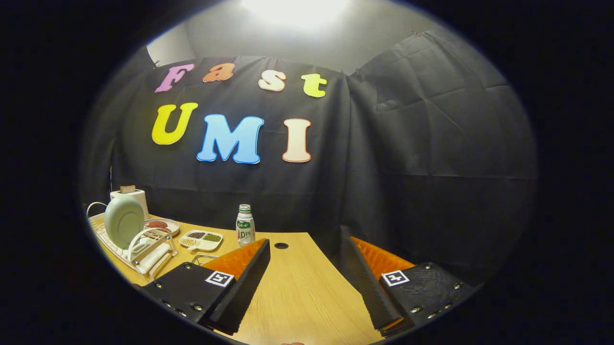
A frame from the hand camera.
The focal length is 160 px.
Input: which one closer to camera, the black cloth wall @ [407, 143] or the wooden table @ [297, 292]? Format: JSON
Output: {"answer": "wooden table"}
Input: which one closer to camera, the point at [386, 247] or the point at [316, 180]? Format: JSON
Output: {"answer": "point at [386, 247]"}
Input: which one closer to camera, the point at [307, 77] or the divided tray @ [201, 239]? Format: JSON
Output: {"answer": "divided tray @ [201, 239]"}
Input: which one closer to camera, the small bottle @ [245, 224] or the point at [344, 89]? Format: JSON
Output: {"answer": "small bottle @ [245, 224]"}
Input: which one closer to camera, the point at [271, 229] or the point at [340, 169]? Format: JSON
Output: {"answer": "point at [271, 229]"}
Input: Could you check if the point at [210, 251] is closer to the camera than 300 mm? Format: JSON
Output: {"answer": false}
